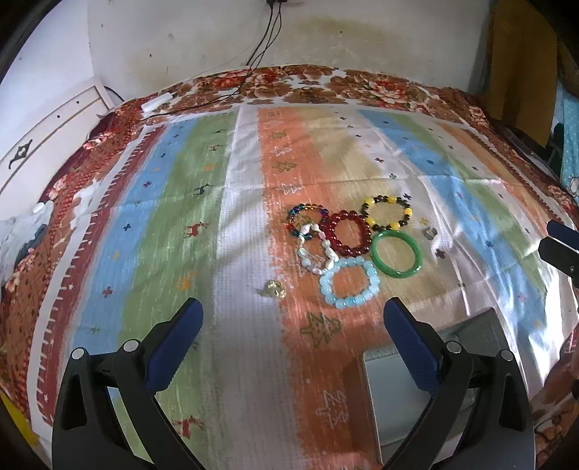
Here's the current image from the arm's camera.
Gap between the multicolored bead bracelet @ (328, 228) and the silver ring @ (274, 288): 0.079 m
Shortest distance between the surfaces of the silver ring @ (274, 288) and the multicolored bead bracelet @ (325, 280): 0.037 m
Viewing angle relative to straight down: 40 degrees
